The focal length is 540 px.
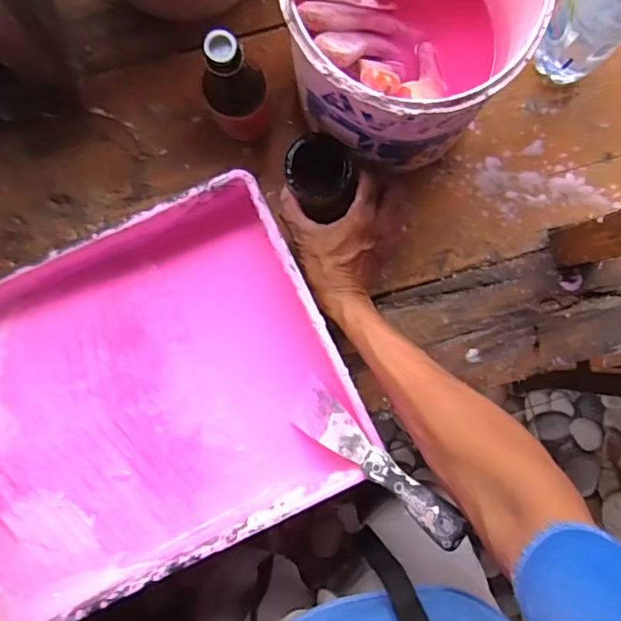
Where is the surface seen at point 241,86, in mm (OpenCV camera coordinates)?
(-54, -182, 448)

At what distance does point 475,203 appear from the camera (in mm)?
527

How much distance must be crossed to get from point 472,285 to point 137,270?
31.9 cm

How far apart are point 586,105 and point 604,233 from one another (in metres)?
0.183

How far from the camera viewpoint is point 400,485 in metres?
0.418

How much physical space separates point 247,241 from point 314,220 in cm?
6.7

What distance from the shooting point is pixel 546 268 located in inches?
20.57

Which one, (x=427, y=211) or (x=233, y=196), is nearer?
(x=233, y=196)

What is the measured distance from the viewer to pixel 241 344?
1.661 feet

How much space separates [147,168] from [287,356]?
0.230 meters

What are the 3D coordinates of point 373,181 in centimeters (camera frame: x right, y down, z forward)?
(5.8, -11.4, 47.7)

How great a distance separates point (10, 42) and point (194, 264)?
8.39 inches

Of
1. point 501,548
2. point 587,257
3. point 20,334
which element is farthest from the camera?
point 20,334

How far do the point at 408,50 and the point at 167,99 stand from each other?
0.235 m

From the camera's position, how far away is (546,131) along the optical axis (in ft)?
1.717

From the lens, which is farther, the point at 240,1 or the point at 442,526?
the point at 240,1

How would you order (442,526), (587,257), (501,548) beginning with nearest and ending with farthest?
(501,548) < (442,526) < (587,257)

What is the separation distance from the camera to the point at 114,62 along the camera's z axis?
535 mm

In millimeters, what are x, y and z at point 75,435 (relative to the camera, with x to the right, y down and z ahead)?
(-205, 111, 494)

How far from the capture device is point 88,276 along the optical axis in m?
0.504

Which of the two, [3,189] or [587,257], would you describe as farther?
[3,189]

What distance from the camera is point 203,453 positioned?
1.624 feet

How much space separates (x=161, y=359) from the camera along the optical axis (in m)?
0.500
